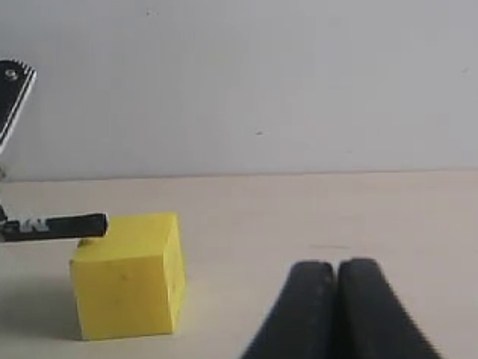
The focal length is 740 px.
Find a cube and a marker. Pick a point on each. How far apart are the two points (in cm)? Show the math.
Cube: at (127, 276), depth ≈ 45.0 cm
Marker: at (49, 226), depth ≈ 45.6 cm
Offset in the image plane ≈ 5.7 cm
Depth offset = 45.6 - 45.0 = 0.6 cm
Straight-line distance = √(offset in the image plane² + depth offset²) = √(5.7² + 0.6²) = 5.7 cm
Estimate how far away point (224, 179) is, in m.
0.70
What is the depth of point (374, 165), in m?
0.70
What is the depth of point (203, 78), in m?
0.68
